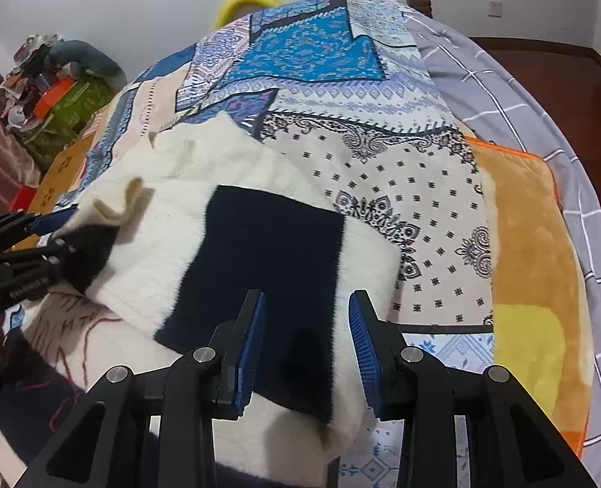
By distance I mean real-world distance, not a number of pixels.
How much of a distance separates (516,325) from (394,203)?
0.512 ft

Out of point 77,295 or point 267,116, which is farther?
point 267,116

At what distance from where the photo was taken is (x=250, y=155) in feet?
0.841

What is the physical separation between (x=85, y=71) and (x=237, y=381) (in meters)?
1.902

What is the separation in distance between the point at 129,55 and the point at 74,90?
14.93 inches

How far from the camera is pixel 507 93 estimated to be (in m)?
0.291

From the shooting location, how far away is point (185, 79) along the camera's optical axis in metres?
0.558

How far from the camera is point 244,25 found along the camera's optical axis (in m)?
0.539

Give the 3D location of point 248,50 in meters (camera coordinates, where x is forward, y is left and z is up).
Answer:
(0.498, 0.107, 0.392)

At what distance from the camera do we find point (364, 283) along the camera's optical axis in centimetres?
19.0

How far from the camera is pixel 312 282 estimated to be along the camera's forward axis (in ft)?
0.597

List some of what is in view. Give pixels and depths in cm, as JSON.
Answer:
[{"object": "green basket", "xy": [71, 109], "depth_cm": 110.4}, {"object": "orange blanket", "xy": [528, 246], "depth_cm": 20.4}]

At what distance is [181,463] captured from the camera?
43mm

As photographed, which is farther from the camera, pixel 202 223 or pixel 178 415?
pixel 202 223

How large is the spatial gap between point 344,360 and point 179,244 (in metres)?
0.134

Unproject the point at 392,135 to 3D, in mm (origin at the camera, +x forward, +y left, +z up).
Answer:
(293, -101, 117)

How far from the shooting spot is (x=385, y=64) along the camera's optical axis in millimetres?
340

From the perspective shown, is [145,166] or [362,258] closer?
[362,258]
